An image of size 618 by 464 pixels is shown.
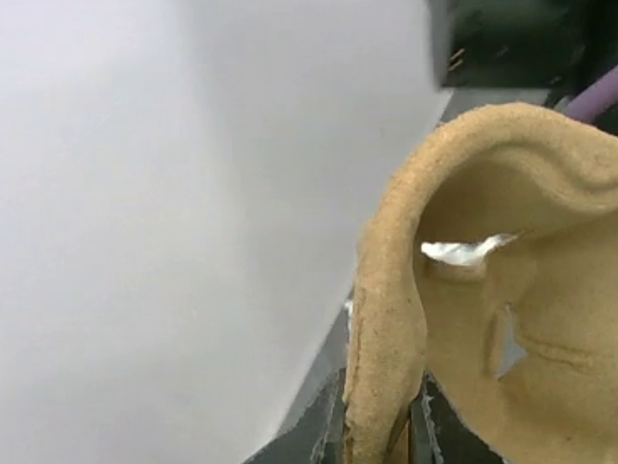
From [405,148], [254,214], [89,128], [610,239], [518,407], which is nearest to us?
[610,239]

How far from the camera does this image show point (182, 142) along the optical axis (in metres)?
0.77

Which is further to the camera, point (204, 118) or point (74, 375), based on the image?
point (204, 118)

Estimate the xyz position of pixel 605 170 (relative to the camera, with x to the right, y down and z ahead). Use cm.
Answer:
(6.3, -1.3, 13.5)

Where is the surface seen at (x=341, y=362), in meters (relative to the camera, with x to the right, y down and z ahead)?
(0.045, 0.178, 0.886)

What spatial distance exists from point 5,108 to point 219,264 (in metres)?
0.28

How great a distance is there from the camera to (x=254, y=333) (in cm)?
85.9

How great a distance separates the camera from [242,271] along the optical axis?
2.757ft

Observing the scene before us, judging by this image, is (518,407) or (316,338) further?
(316,338)

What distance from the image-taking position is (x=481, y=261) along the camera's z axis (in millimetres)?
173

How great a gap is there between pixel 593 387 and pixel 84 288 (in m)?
0.63

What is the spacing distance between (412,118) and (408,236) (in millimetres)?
938

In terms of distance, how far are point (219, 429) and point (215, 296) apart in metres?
0.17

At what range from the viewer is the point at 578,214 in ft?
0.46

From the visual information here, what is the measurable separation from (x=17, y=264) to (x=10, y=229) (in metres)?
0.03

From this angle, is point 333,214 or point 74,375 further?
point 333,214

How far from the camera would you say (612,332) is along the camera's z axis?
16.1 centimetres

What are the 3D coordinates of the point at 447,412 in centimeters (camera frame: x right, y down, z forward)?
(2.4, 3.1, 10.9)

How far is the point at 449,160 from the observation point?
0.382ft

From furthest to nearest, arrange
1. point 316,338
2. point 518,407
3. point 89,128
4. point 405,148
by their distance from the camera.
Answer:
point 405,148 > point 316,338 > point 89,128 > point 518,407

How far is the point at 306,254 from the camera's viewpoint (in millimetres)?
909

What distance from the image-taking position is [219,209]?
812 mm
